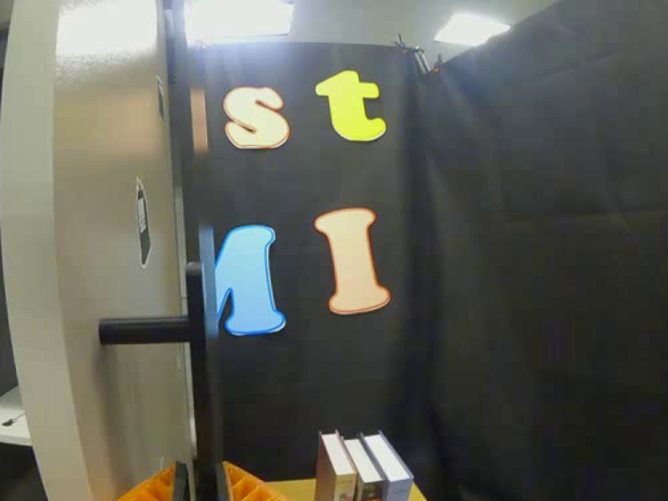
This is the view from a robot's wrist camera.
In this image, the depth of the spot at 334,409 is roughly 0.954m.
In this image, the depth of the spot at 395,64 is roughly 1.068m.
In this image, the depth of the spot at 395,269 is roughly 1.018m.
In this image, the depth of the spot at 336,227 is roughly 0.994m.
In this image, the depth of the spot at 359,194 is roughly 1.015m.
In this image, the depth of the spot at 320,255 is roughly 0.981m.
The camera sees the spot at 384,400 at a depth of 0.986m.
